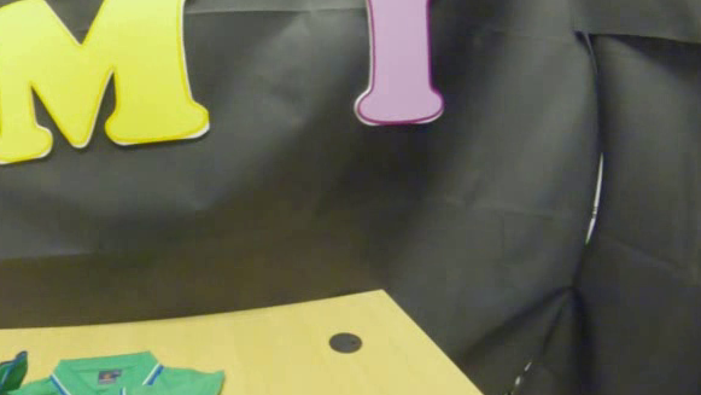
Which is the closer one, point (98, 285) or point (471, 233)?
point (98, 285)

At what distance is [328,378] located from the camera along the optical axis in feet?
1.633

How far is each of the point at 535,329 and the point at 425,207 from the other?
1.347 feet

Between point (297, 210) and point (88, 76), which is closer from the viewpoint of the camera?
point (88, 76)

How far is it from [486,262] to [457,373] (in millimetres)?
271

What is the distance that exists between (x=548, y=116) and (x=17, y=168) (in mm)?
946

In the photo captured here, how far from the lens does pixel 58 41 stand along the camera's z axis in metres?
0.396

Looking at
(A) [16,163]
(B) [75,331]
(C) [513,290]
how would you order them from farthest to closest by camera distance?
(C) [513,290] > (B) [75,331] > (A) [16,163]

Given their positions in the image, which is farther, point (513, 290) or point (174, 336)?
point (513, 290)

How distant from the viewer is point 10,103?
386 millimetres

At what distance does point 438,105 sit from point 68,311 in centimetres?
75.3

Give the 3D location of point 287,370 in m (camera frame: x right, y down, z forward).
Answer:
(-0.080, 0.284, 0.507)

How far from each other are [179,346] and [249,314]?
0.152 m

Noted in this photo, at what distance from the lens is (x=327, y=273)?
69.9 centimetres

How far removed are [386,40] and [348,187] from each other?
0.905ft

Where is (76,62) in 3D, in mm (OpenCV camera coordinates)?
(-361, -239, 415)

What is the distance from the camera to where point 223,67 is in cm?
49.6

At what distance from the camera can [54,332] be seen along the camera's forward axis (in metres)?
0.491

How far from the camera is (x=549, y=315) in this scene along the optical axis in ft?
2.429

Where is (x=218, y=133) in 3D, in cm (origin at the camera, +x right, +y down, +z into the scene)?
(-18.0, -10.6, 51.6)

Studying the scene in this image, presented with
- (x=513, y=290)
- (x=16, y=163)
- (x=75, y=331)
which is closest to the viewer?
(x=16, y=163)

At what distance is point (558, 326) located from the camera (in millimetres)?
739

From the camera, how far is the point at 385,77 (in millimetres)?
574
